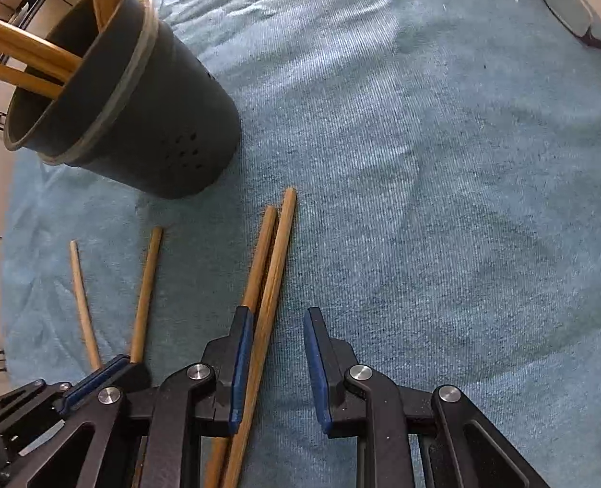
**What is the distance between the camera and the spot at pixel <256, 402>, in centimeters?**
It's roughly 12.9 cm from the lens.

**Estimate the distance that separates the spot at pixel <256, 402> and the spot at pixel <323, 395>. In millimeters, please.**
Looks like 69 mm.

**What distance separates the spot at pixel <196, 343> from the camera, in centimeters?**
I'd say 14.1 cm.

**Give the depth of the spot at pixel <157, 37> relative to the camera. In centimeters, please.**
Depth: 7.4 cm.

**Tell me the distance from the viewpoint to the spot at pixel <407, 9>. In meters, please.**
Around 0.132 m.

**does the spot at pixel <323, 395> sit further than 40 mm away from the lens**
Yes.

